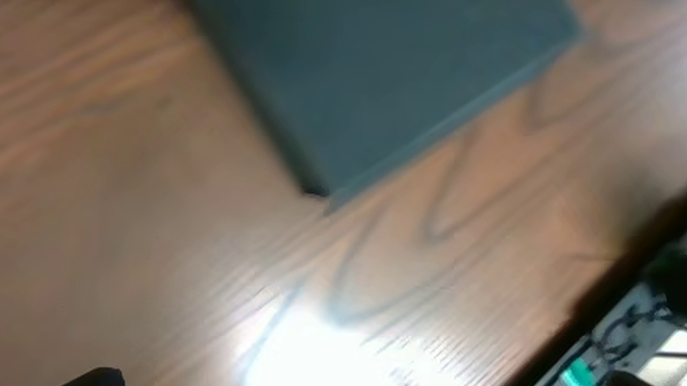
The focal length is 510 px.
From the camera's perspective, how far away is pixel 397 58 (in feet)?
1.04

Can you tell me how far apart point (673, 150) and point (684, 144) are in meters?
0.01

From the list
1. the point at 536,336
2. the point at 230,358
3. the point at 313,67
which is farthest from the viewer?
the point at 536,336

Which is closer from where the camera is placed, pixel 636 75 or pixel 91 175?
pixel 91 175

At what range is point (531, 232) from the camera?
445 mm

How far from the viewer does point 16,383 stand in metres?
0.34

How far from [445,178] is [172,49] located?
0.23m

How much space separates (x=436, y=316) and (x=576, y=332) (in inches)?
5.73

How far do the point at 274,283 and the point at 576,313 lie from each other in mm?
284

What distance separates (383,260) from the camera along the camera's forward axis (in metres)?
0.41

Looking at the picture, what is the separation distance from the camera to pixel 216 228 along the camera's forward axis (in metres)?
0.38

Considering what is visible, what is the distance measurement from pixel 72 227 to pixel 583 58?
0.44 m

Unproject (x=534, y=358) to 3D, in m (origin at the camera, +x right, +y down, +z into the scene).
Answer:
(0.175, 0.151, 0.450)

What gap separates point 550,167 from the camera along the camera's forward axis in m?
0.45

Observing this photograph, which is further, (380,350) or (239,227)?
(380,350)

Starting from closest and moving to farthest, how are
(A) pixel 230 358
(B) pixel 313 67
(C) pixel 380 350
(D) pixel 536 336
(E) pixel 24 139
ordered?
(B) pixel 313 67 < (E) pixel 24 139 < (A) pixel 230 358 < (C) pixel 380 350 < (D) pixel 536 336

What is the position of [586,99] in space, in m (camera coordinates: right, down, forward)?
(0.221, -0.085, 0.457)

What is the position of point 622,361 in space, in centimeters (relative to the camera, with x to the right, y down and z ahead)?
(25.6, 15.5, 44.8)

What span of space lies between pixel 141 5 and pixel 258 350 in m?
0.26

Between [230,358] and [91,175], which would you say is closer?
[91,175]

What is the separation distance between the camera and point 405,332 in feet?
1.37

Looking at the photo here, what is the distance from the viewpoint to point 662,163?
481mm

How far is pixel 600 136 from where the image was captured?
1.516 feet
